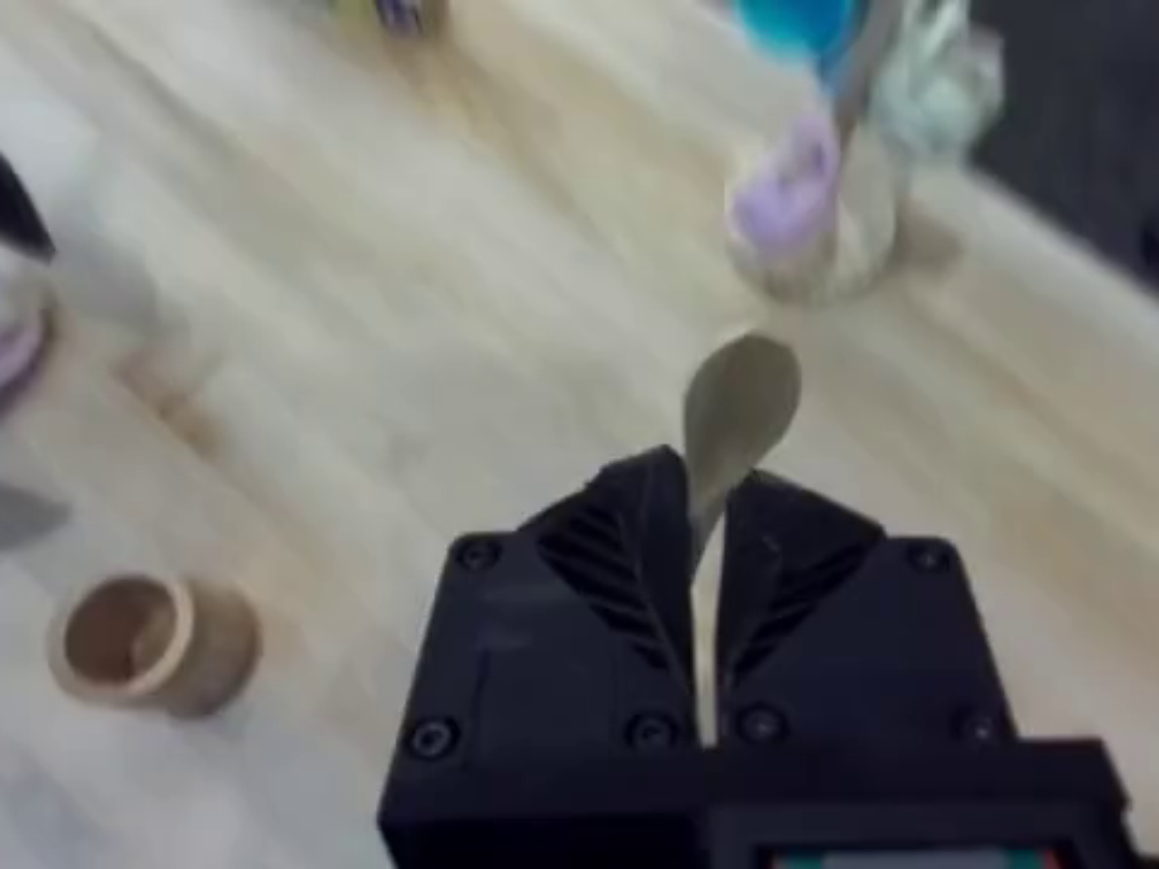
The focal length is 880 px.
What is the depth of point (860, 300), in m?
0.506
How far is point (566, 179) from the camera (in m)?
0.523
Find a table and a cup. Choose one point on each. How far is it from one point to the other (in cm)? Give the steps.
Table: pixel (469, 363), depth ~ 47.7 cm
Cup: pixel (150, 645), depth ~ 38.9 cm
Offset across the image ~ 17.6 cm
Depth offset = 47.7 - 38.9 = 8.8 cm
Straight-line distance = sqrt(offset across the image**2 + depth offset**2) = sqrt(17.6**2 + 8.8**2) = 19.7 cm
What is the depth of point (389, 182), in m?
0.515
